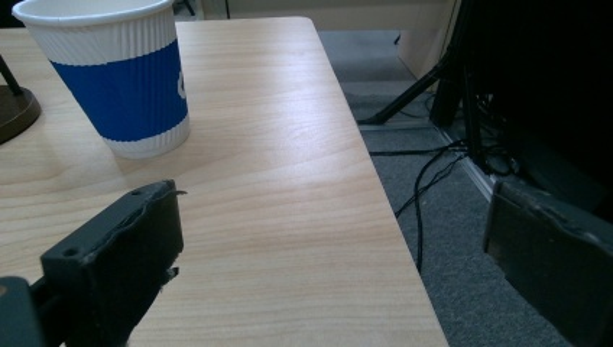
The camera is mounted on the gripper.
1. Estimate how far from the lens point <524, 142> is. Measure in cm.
111.0 cm
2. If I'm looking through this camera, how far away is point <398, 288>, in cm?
14.1 cm
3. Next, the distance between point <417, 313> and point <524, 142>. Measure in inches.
48.5 in
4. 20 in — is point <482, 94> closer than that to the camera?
no
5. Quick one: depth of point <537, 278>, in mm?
72 mm
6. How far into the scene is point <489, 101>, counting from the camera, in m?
1.243 m
